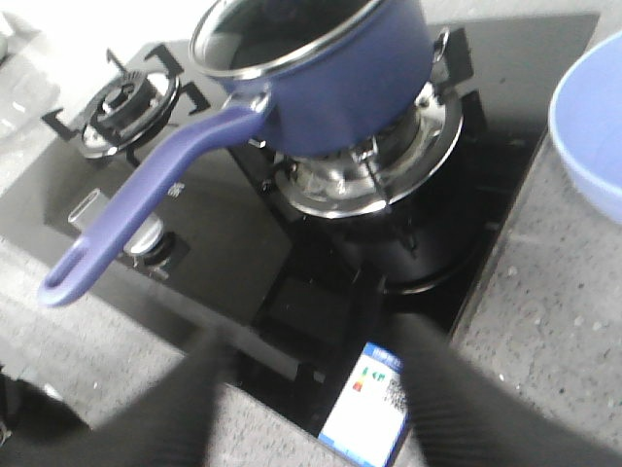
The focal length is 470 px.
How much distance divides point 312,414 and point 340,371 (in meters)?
0.032

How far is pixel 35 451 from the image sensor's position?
0.065 metres

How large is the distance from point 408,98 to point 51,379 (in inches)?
15.69

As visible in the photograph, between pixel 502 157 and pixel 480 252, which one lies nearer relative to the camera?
pixel 480 252

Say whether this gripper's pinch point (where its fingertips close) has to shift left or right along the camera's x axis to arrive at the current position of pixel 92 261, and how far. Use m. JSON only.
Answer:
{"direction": "left", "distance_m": 0.114}

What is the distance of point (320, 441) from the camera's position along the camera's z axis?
11.66 inches

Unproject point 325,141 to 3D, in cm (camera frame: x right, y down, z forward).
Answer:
(0.7, -5.8, 33.6)

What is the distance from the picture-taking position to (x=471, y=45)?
46.0 cm

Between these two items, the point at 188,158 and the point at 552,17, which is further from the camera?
the point at 552,17

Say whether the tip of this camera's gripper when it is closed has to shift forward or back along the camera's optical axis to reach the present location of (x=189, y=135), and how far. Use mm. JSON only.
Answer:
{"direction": "forward", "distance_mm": 170}

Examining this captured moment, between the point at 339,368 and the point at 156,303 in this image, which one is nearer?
the point at 339,368

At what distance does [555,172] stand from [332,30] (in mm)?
187

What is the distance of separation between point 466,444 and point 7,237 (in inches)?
27.90

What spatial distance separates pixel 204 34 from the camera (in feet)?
1.213

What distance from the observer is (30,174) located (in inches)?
29.21

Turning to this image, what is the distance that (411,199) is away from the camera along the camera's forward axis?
1.238 ft

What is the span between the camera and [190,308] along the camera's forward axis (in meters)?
0.414

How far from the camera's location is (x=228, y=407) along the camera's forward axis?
1.115 ft

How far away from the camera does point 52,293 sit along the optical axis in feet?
0.791

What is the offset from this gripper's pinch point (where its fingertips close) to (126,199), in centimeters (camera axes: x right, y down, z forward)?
(-10.5, -4.5, 14.7)

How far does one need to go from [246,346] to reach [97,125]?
1.423 ft

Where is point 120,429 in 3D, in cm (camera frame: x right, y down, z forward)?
(-3.1, 3.3, 7.7)

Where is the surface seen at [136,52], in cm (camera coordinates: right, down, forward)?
(-32.1, -30.9, 86.5)

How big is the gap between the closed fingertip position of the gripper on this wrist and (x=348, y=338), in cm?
21.7

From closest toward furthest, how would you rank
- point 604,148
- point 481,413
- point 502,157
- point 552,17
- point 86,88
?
point 481,413, point 604,148, point 502,157, point 552,17, point 86,88

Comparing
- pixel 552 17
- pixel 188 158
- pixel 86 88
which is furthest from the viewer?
pixel 86 88

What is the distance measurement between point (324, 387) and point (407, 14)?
0.810ft
